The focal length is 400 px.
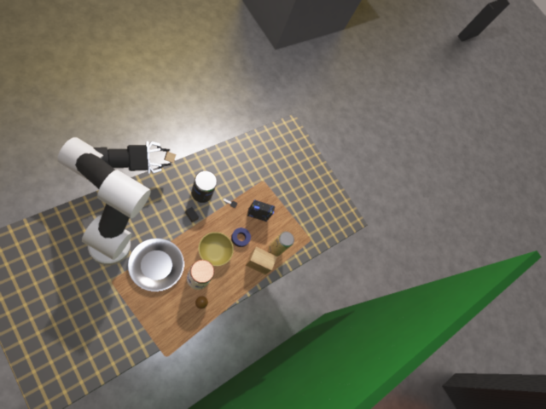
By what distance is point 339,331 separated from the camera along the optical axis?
151.1cm

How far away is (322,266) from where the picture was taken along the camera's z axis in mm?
2336

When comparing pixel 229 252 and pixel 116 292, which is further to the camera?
pixel 229 252

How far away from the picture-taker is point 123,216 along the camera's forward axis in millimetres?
1078

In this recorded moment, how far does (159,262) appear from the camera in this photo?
1.267m

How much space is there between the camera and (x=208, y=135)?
7.994ft

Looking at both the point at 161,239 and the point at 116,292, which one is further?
the point at 161,239

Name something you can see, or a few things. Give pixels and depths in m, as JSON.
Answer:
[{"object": "plate", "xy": [155, 264], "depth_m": 1.261}, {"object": "bowl", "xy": [216, 248], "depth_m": 1.338}, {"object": "block", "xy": [261, 261], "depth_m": 1.296}, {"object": "can", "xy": [200, 274], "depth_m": 1.184}]

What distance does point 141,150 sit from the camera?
1237 millimetres

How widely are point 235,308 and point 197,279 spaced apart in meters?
0.980

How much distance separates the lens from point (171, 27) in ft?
8.725

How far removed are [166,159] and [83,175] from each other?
0.826ft

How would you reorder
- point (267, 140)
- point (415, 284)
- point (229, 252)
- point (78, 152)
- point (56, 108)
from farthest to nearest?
point (415, 284) > point (56, 108) > point (267, 140) > point (229, 252) > point (78, 152)

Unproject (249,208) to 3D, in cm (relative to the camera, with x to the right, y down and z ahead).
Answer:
(-8.3, 1.4, 140.3)

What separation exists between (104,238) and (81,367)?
36.6 centimetres

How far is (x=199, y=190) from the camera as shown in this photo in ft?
4.257

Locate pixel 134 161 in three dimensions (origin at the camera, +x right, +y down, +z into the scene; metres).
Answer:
(-0.431, -0.134, 1.232)

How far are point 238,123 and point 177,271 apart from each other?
146.9 centimetres
